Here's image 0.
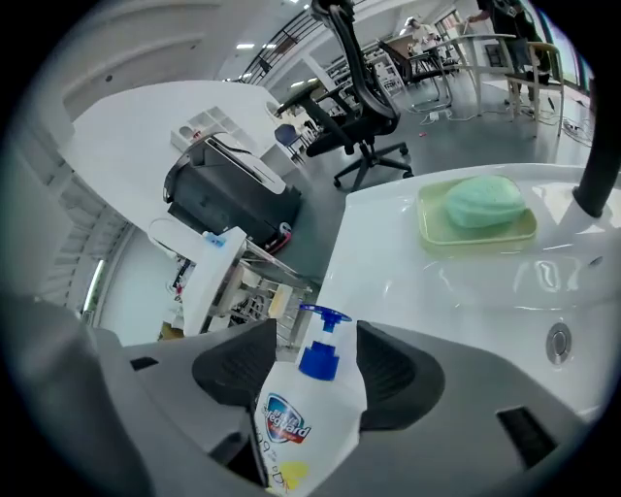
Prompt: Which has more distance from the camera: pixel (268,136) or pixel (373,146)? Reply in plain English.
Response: pixel (268,136)

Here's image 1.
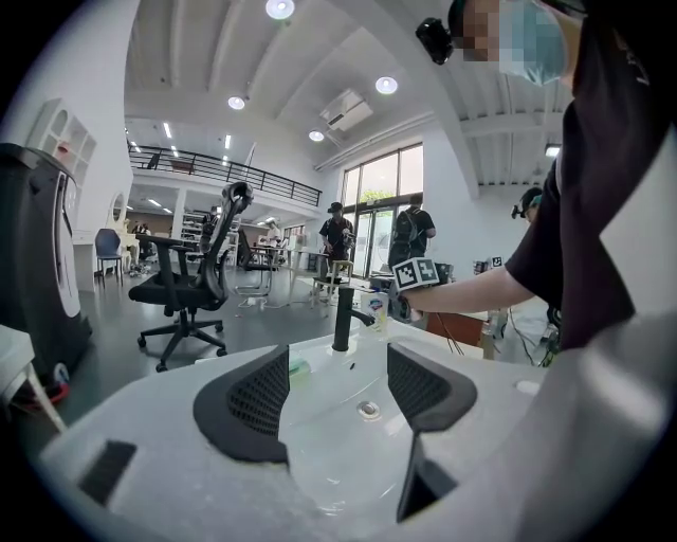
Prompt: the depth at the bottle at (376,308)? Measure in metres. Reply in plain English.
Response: Roughly 0.48 m.

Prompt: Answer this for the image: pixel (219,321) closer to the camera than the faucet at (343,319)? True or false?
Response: False

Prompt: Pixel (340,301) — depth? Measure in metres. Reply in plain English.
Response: The camera is 0.42 m from pixel (340,301).

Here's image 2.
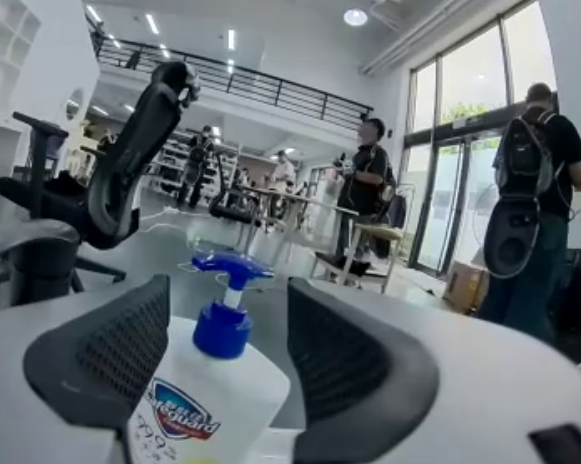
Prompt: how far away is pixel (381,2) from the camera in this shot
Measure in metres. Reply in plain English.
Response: The camera is 3.88 m from pixel (381,2).

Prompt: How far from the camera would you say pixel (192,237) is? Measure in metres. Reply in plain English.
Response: 2.78 m, roughly.

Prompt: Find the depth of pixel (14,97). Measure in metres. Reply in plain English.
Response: 1.40 m, roughly.

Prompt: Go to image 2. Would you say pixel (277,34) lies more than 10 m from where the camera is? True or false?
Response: False

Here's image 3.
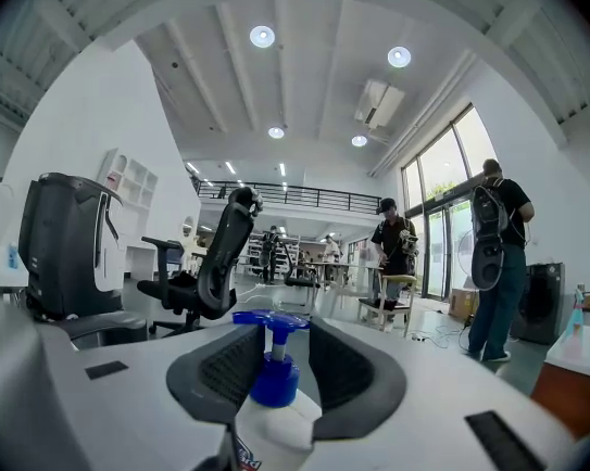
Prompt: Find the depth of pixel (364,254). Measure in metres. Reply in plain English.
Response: Close to 6.22 m.

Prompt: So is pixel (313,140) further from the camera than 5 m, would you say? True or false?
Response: True

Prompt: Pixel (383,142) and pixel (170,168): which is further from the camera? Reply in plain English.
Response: My answer is pixel (383,142).

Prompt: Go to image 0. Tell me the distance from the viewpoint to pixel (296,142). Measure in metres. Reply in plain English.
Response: Depth: 2.81 m.

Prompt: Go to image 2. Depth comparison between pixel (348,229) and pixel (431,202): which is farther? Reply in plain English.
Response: Pixel (431,202) lies farther out.

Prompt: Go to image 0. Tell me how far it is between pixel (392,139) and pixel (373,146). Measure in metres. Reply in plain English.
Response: Roughly 0.71 m.

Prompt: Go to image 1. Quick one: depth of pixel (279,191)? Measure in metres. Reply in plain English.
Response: Around 5.67 m.

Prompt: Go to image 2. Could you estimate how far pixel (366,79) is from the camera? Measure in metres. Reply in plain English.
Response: I'd estimate 6.16 m.

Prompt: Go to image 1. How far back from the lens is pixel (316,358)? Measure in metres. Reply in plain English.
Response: About 0.36 m from the camera.

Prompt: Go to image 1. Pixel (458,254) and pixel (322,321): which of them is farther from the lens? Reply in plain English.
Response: That would be pixel (458,254).

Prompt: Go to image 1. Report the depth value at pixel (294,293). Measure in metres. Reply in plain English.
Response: Approximately 2.71 m.

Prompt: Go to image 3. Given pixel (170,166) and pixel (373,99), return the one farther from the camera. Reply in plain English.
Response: Pixel (373,99) is further.

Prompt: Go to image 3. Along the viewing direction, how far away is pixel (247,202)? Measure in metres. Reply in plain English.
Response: Depth: 1.05 m.

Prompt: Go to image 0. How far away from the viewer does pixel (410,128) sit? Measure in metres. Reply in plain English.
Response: About 1.09 m from the camera.

